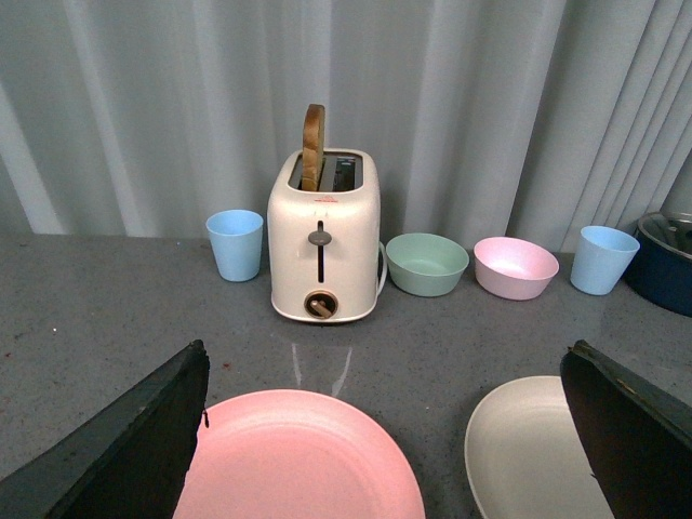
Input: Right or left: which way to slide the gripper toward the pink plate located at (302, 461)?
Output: left
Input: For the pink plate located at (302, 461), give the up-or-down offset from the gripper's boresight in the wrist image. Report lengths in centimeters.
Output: 28 down
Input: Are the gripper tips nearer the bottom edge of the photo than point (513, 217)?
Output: yes
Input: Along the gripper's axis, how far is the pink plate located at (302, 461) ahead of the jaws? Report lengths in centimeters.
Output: 17
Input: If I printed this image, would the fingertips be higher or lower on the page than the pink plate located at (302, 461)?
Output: higher
